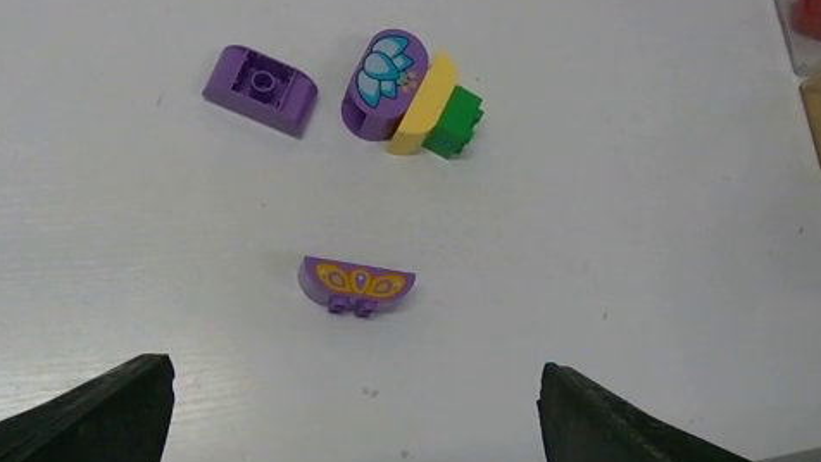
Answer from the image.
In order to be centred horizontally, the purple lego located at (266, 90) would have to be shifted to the right.
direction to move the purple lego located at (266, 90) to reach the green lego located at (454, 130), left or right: right
